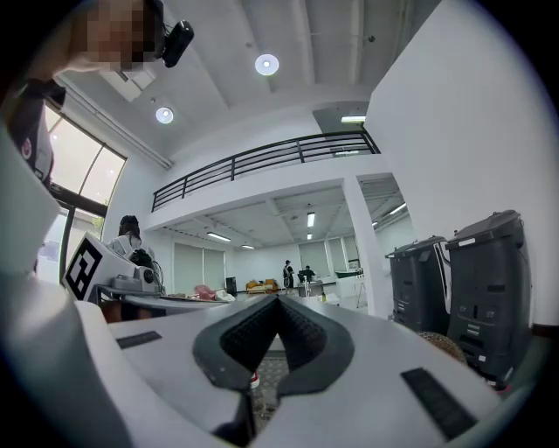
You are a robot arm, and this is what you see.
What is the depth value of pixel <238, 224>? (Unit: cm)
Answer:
Depth: 388.5 centimetres.
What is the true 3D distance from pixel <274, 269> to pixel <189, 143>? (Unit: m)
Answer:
My estimate is 6.256 metres.
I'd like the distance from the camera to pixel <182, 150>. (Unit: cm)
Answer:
Close to 336.5 centimetres.
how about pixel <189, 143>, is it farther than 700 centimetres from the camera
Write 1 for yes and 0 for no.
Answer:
0
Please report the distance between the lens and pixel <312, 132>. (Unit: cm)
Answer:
It's roughly 262.6 centimetres from the lens.
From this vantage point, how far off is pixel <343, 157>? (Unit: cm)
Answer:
Estimated at 200.4 centimetres.
